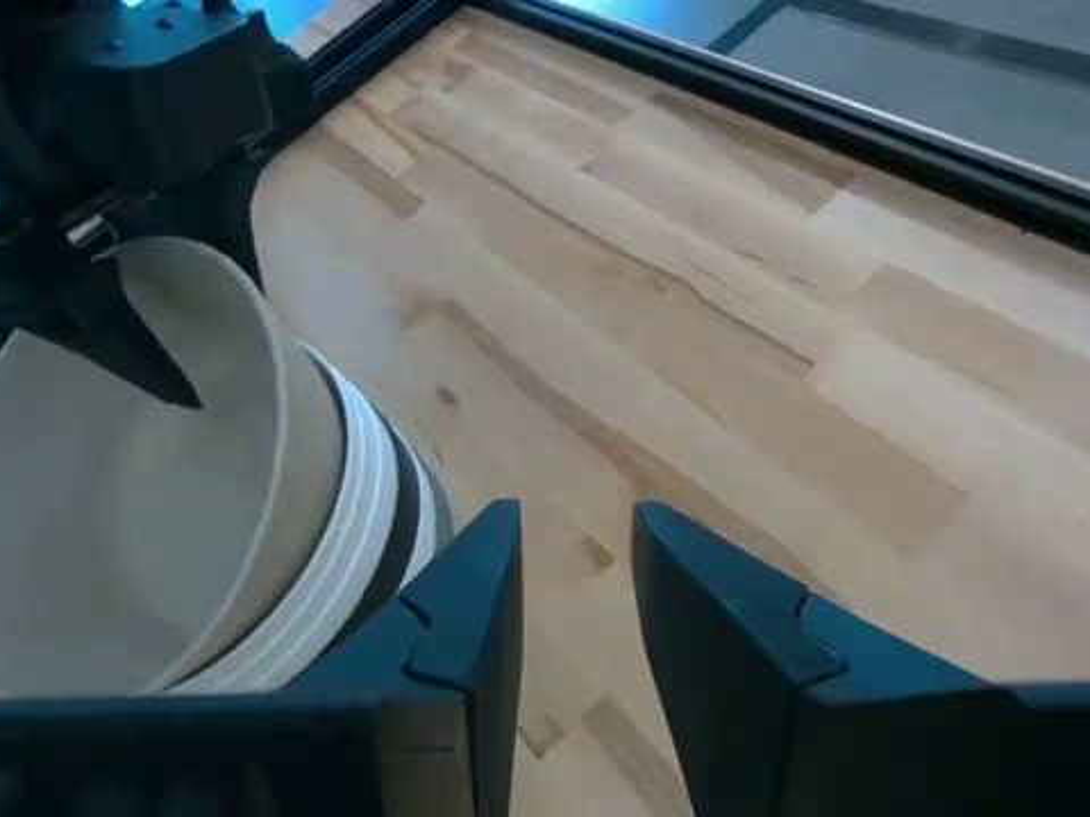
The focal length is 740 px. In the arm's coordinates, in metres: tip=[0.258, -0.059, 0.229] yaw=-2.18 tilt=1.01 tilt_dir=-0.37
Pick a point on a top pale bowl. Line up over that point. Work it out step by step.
Top pale bowl: at (119, 491)
Where the gripper would land: (765, 774)
Error right in the image ≈ -0.219 m
Error up in the image ≈ 0.094 m
Image right, in the arm's axes = (cos(yaw), sin(yaw)) = (cos(-2.18), sin(-2.18)) = (-0.572, -0.820)
Image up, in the arm's axes = (-sin(yaw), cos(yaw)) = (0.820, -0.572)
Move = error right × image right + error up × image up = -0.219 × (-0.572, -0.820) + 0.094 × (0.820, -0.572) = (0.202, 0.126) m
Goal = tip + move = (0.258, -0.059) + (0.202, 0.126) = (0.460, 0.067) m
Distance to move = √(0.202² + 0.126²) = 0.238 m
Lined up before the move (within 0.02 m)? 0.238 ≥ 0.02, so no
